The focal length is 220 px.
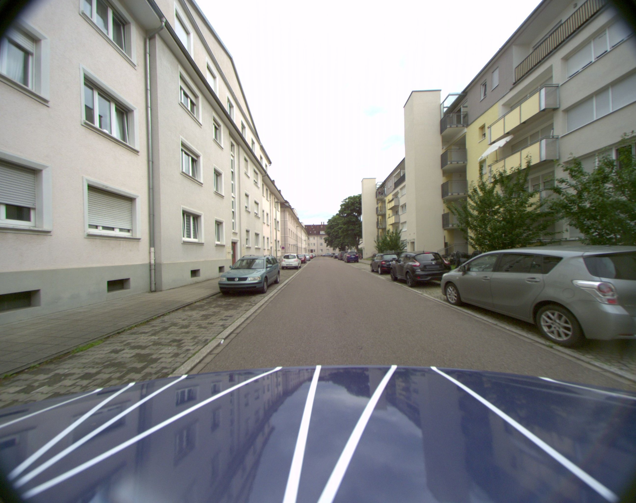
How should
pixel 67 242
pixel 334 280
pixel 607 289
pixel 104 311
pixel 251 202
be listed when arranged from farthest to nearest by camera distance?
pixel 251 202 → pixel 334 280 → pixel 104 311 → pixel 67 242 → pixel 607 289

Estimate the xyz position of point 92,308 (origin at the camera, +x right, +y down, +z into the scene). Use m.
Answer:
(-6.37, 1.53, 6.27)

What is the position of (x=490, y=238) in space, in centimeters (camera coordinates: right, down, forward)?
(962, -88, 1254)

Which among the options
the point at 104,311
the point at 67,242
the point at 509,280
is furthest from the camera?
the point at 104,311

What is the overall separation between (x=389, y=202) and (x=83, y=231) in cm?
3871

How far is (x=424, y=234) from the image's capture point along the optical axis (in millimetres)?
20677

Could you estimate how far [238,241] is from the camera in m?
16.8

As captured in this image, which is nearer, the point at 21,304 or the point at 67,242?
the point at 21,304

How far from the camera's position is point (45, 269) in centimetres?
528

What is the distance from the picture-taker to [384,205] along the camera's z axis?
4570 centimetres

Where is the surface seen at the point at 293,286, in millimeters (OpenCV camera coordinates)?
(-1299, 1637, 11094)

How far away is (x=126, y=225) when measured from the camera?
7733mm

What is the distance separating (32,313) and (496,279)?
10342 mm

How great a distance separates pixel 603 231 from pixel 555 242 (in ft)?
14.0

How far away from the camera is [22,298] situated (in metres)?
4.81

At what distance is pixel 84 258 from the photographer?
6.15 meters

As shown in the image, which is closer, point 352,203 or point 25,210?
point 25,210

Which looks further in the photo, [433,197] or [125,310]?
[433,197]

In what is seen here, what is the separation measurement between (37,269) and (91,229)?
178 centimetres

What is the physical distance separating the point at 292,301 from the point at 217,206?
8.80 metres

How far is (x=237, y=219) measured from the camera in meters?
16.9

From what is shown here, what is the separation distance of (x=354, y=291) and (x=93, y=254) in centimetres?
856

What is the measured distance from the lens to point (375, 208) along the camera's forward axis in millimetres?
44650
